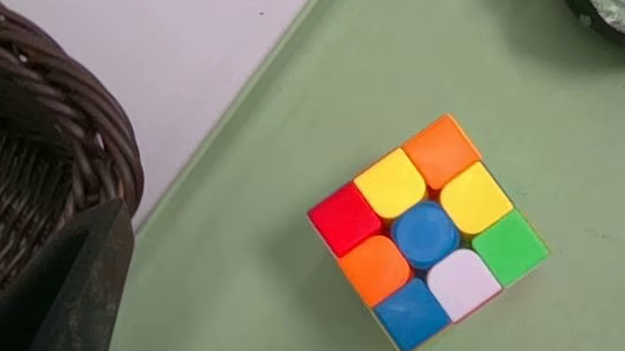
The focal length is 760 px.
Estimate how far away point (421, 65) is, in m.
0.296
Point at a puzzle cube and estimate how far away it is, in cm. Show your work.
Location: (427, 231)
Opposite edges: (375, 163), (478, 307)
Apparent size = √((478 - 375)² + (307 - 163)²) = 177 px
Actual size ≈ 5.5 cm
Depth = focal length × actual size / apparent size = 760 × 5.5 / 177 = 23.6 cm
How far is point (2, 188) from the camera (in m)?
0.299
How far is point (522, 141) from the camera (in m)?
0.288
